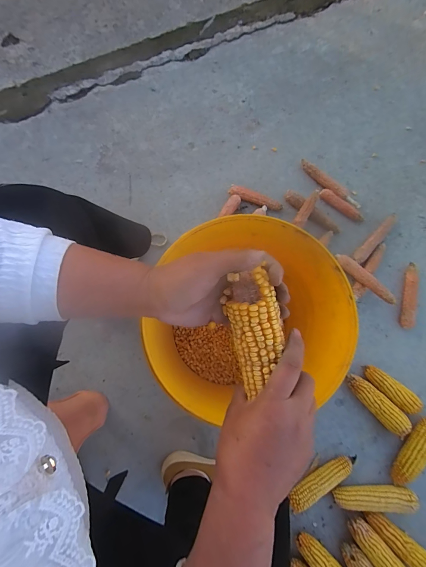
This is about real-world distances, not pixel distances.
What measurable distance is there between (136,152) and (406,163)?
2.564 feet

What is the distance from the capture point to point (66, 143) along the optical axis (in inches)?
31.27

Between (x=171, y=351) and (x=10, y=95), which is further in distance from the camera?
(x=10, y=95)

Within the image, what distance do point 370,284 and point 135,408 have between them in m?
0.648

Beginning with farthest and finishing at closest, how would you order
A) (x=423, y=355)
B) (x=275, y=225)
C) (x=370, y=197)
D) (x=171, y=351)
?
(x=370, y=197), (x=423, y=355), (x=171, y=351), (x=275, y=225)

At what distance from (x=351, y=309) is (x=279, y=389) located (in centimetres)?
21.8

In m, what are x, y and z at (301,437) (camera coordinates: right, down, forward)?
(0.076, 0.131, 0.247)

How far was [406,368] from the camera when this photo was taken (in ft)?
2.414

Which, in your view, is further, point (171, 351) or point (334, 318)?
point (171, 351)

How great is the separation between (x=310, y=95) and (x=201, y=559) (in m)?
1.068

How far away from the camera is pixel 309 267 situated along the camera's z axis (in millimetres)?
483

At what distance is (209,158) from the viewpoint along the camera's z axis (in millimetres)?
810

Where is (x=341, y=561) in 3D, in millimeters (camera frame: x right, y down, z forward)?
(270, 582, 605)

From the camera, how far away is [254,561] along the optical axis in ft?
0.700

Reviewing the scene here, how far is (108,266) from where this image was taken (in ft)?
0.870

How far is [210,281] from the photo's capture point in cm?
25.3

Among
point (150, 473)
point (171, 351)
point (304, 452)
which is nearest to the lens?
point (304, 452)

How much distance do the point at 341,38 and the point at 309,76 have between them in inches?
7.68

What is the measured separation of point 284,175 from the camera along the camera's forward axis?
2.673ft

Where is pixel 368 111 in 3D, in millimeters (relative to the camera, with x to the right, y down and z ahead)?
(472, -522, 878)

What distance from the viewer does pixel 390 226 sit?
30.43 inches

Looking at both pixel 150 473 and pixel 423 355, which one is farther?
pixel 423 355

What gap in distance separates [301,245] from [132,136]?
628 mm
